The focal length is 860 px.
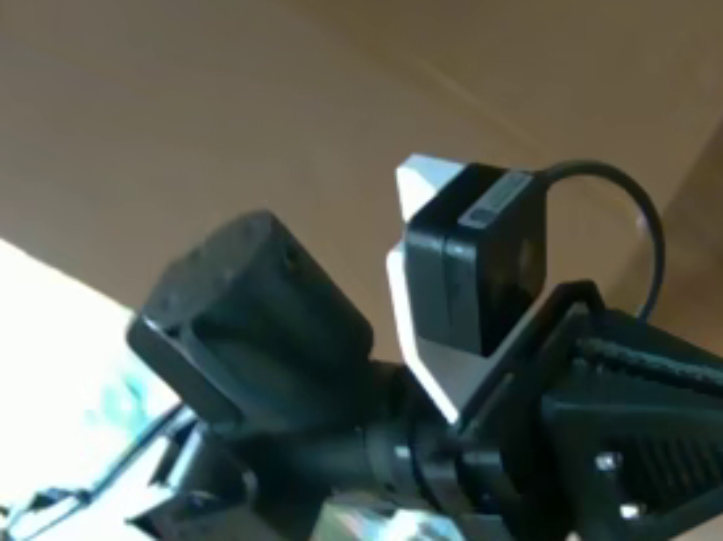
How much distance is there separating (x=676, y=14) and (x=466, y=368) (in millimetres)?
880

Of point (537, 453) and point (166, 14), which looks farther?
point (166, 14)

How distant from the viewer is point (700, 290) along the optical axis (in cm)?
84.3

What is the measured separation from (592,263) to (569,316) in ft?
2.609

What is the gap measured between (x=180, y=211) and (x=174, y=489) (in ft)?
2.281

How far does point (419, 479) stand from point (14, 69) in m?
0.843

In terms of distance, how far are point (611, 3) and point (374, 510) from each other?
832 mm

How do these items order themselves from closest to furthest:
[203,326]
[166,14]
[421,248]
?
[421,248] < [203,326] < [166,14]

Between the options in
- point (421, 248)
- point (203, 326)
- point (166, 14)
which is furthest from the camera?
point (166, 14)

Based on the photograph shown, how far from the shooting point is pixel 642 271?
3.241 ft

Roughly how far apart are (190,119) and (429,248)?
2.643ft

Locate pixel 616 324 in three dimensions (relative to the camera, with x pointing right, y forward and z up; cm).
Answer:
(8.3, 26.8, -1.7)

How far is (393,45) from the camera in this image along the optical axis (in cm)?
98.7

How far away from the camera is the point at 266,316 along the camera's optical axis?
0.292m

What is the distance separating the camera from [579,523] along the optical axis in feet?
0.861

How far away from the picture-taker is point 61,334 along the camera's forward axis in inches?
106.59

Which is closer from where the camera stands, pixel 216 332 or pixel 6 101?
pixel 216 332

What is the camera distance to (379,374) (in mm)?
322

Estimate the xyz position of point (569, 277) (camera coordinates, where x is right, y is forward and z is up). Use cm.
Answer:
(26.2, 104.3, -0.8)

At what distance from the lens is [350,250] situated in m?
1.029

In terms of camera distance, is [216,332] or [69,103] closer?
[216,332]

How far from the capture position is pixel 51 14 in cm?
97.3

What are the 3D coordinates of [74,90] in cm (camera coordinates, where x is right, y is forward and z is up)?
(-30.0, 98.9, 19.1)
